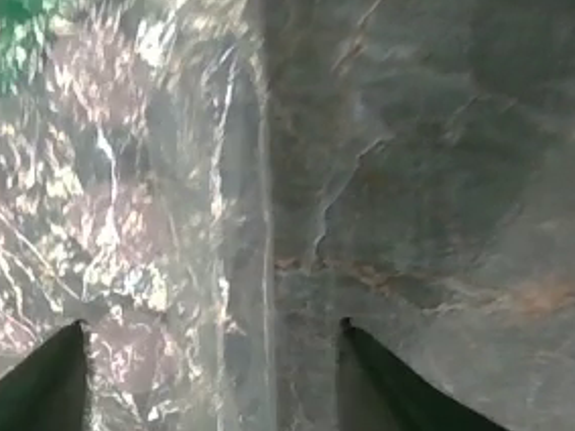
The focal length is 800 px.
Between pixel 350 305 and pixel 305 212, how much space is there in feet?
0.098

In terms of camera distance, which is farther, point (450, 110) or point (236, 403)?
point (236, 403)

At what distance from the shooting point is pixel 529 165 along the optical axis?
0.210 meters

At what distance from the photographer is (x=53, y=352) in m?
0.129

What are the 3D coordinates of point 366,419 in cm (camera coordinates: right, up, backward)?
(1.2, -3.2, -12.3)

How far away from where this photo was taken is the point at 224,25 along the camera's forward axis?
20.1cm

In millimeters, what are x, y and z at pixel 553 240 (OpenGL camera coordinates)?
(70, -7, -216)

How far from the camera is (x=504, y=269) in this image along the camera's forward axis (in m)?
0.218

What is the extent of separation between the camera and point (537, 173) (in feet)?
0.690

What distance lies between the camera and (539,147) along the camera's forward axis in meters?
0.208

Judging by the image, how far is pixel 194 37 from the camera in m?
0.202

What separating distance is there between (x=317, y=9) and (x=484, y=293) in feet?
0.290

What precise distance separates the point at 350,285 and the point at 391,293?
0.011 metres

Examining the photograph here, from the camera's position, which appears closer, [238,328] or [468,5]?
[468,5]

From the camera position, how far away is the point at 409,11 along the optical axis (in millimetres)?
199

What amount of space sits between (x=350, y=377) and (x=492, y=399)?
104mm

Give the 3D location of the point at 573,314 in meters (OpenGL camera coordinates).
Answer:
(0.077, -0.027, -0.222)

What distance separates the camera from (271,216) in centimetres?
21.6

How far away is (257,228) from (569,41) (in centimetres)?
9.1

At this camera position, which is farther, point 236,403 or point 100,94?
point 236,403

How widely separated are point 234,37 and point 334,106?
1.22 inches
